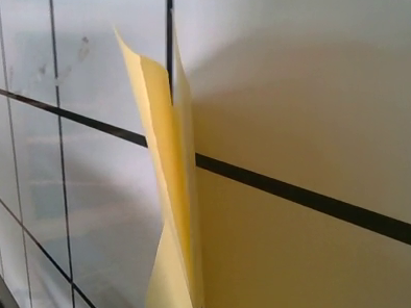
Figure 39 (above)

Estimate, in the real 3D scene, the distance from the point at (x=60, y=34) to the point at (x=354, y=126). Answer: About 15.6 cm
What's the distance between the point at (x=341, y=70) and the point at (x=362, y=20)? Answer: About 1.0 cm
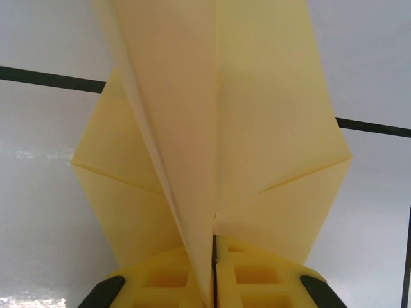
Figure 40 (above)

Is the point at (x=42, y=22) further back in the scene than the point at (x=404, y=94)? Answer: No
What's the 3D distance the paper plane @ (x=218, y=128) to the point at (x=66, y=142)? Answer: About 5.0 cm
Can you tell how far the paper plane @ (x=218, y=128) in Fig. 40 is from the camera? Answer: About 9.1 cm
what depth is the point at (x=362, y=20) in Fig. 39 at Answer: About 7.8 cm
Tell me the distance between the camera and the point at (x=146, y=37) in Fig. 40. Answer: About 8.3 cm
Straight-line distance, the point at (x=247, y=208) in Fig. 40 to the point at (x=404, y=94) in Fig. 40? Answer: About 9.1 cm
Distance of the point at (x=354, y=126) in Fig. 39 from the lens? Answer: About 8.2 cm
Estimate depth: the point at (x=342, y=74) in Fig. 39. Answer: About 8.3 cm
